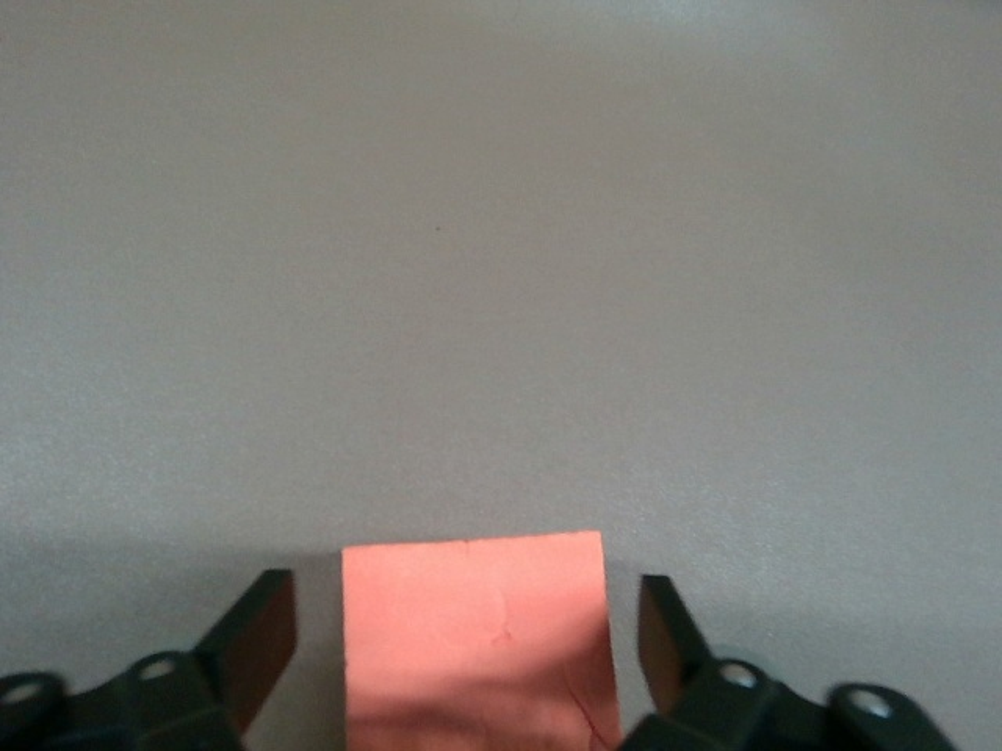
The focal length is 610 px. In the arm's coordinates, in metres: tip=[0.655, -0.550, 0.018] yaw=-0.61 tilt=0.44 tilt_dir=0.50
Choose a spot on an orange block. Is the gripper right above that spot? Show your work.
Orange block: pixel (478, 650)
Going straight down, the gripper lands at: (467, 611)
Error right in the image: about -0.003 m
Error up in the image: about -0.006 m
Image right, in the arm's axes = (cos(yaw), sin(yaw)) = (cos(-0.61), sin(-0.61)) = (0.820, -0.573)
Image up, in the arm's axes = (-sin(yaw), cos(yaw)) = (0.573, 0.820)
Move = error right * image right + error up * image up = -0.003 * (0.820, -0.573) + (-0.006) * (0.573, 0.820) = (-0.006, -0.003) m
Target = tip + move = (0.655, -0.550) + (-0.006, -0.003) = (0.649, -0.553) m
Distance to move = sqrt((-0.006)^2 + (-0.003)^2) = 0.007 m
Lined up (within 0.02 m)? 0.007 < 0.02, so yes
